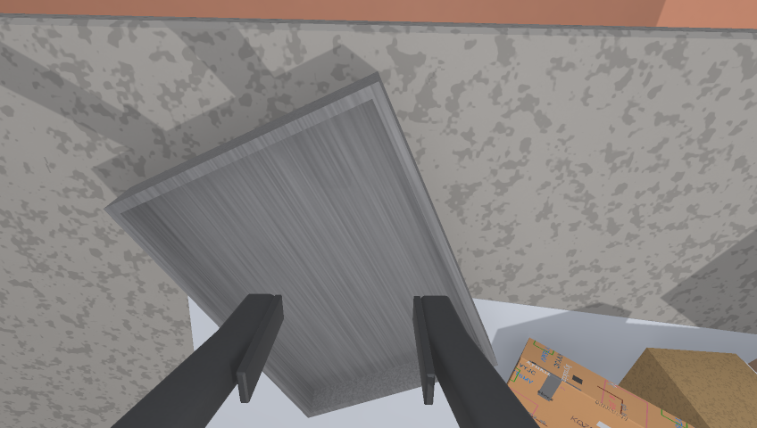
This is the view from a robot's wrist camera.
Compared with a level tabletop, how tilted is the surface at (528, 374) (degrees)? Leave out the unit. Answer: 37
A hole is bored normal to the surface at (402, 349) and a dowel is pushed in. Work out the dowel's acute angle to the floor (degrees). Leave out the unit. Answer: 90
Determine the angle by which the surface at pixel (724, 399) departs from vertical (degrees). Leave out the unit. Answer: 0
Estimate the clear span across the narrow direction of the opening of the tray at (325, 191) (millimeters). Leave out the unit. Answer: 107
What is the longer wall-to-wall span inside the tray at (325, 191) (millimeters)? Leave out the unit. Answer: 150
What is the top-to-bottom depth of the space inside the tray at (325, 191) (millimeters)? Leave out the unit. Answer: 14
